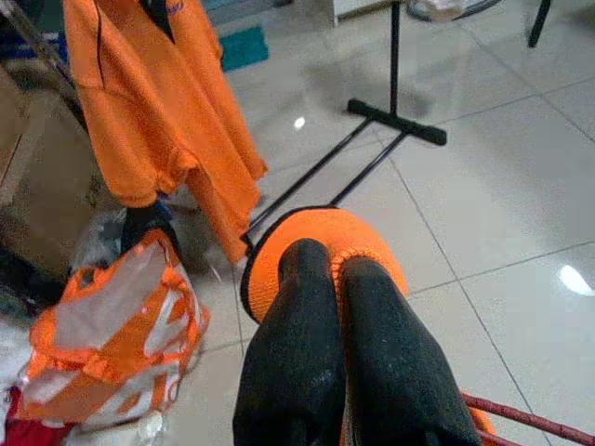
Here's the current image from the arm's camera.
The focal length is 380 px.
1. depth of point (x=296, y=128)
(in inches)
Looks like 48.7 inches.
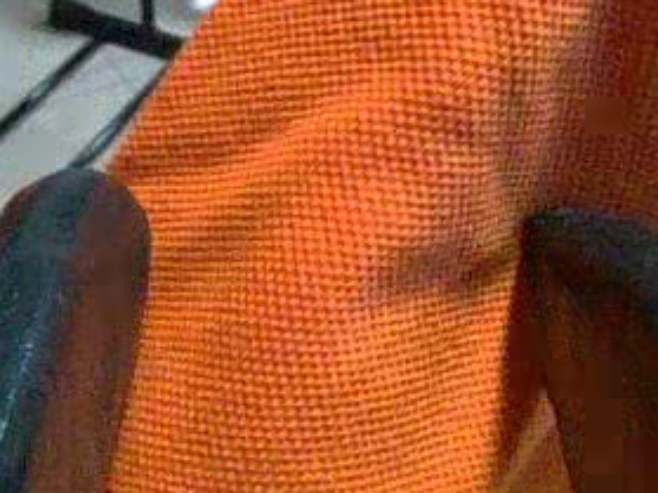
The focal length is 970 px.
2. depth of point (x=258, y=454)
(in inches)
Looks like 3.7 inches.
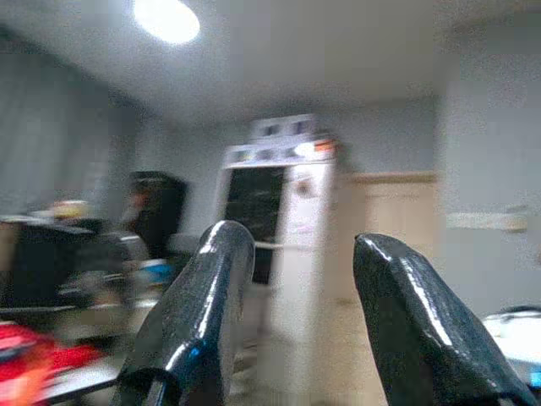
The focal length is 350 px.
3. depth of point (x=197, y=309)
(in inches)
Looks like 2.4 inches.
